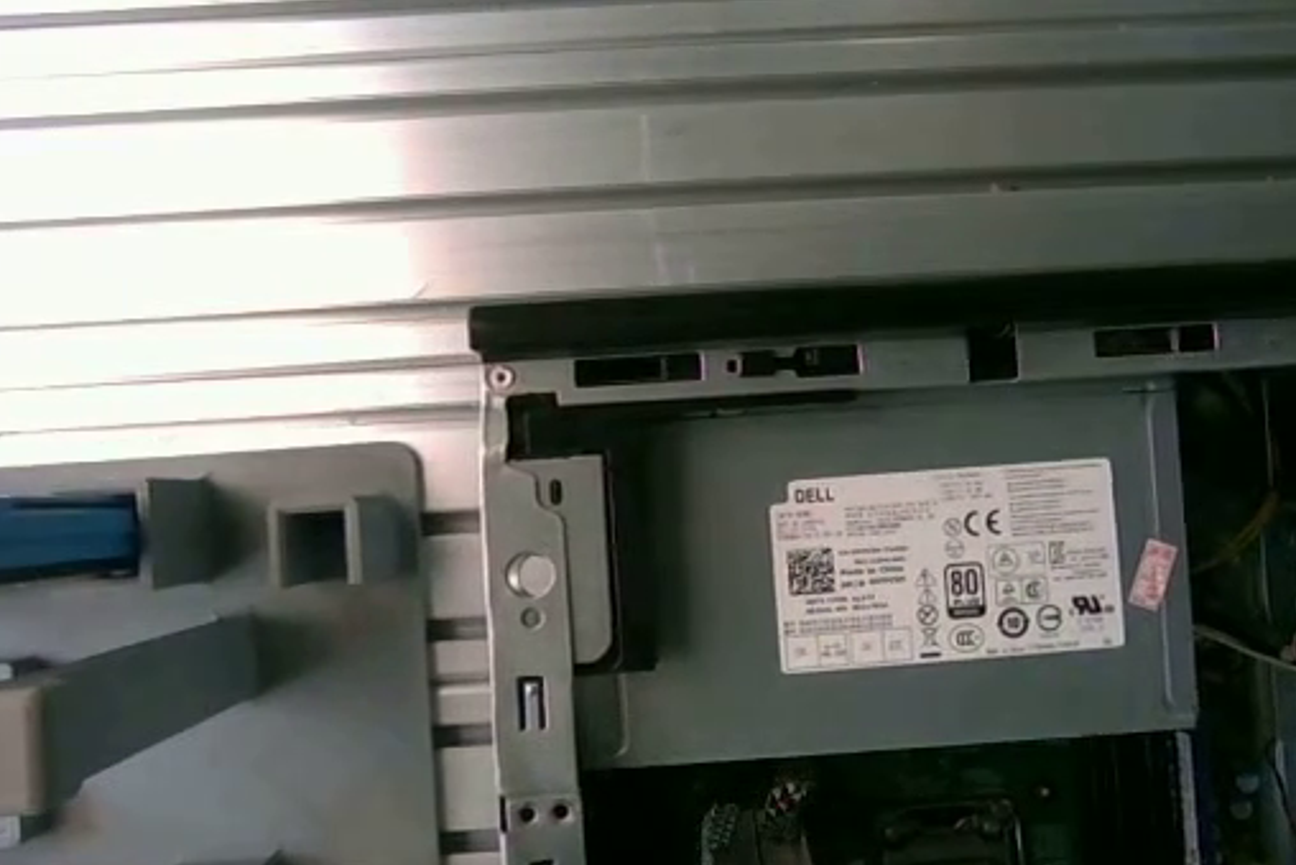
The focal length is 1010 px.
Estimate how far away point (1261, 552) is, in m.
0.367
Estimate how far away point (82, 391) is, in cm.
37.4
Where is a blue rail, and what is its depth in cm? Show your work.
Location: (3, 544)
Endpoints: (7, 498), (11, 582)
Apparent size = sqrt((11 - 7)**2 + (582 - 498)**2) = 84 px
True size ~ 2.3 cm
Depth = focal length * true size / apparent size = 1010 * 2.3 / 84 = 27.7 cm
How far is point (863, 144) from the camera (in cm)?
38.1
